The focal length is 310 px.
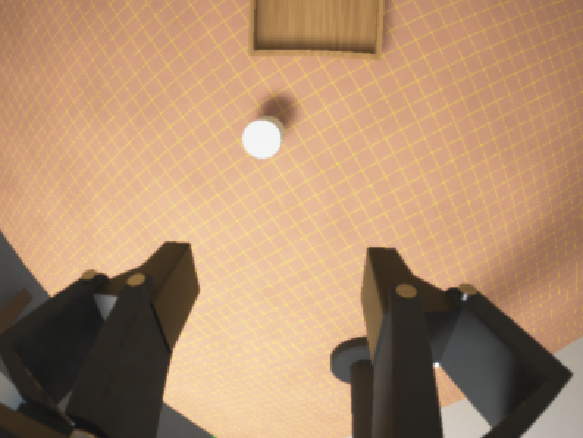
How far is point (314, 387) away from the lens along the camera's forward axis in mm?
441

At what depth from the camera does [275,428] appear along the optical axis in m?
0.519

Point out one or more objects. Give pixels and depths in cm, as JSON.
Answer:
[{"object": "tray", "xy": [317, 0], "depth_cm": 22.0}, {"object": "cap", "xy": [263, 137], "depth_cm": 25.2}]

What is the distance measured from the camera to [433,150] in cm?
27.0

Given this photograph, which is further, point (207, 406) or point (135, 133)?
point (207, 406)

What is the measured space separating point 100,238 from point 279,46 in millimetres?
311

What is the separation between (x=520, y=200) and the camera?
0.279 m

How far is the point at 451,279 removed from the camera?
0.331 m

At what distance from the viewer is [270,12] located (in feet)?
0.750

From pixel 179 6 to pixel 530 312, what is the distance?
0.568 metres

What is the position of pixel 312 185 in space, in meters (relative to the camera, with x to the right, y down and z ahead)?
(0.020, -0.032, 0.298)

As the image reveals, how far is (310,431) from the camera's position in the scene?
51.5cm

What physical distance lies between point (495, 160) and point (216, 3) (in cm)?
30.5

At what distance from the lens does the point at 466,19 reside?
0.211 meters

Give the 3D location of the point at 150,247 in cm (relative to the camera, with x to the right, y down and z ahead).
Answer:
(-16.9, 3.3, 35.0)

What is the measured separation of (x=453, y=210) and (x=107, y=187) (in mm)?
380

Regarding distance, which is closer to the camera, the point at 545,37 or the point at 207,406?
the point at 545,37
